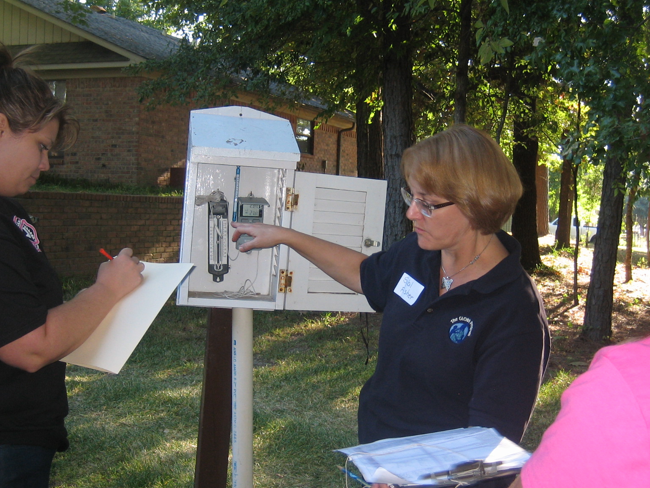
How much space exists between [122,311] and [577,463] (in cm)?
120

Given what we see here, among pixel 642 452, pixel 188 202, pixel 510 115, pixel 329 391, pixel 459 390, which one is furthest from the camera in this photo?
pixel 510 115

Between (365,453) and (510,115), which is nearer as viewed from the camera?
(365,453)

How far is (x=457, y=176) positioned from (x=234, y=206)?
0.90 metres

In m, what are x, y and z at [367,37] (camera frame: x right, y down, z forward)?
(0.47, -2.26, 7.11)

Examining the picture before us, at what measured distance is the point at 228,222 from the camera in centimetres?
229

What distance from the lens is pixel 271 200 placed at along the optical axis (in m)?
2.44

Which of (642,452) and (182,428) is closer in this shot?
(642,452)

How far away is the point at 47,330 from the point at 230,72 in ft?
23.1

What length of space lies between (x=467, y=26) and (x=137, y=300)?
19.5 feet

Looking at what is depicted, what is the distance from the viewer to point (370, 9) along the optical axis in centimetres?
691

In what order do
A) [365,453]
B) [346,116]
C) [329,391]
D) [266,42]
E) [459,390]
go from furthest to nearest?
[346,116] > [266,42] > [329,391] > [459,390] > [365,453]

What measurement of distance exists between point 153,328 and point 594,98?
16.6 ft

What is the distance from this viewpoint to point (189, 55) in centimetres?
806

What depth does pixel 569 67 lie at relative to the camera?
487cm

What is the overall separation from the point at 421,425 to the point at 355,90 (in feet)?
23.1

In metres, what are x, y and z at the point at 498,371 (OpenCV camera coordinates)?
(0.42, 0.31, 1.54)

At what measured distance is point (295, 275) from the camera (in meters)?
2.36

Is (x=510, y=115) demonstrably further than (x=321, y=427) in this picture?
Yes

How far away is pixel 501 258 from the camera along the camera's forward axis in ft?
5.88

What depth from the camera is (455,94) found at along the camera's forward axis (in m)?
6.71

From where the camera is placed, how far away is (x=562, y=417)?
83 cm

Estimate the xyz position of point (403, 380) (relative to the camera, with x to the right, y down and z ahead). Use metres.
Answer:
(0.22, 0.37, 1.74)
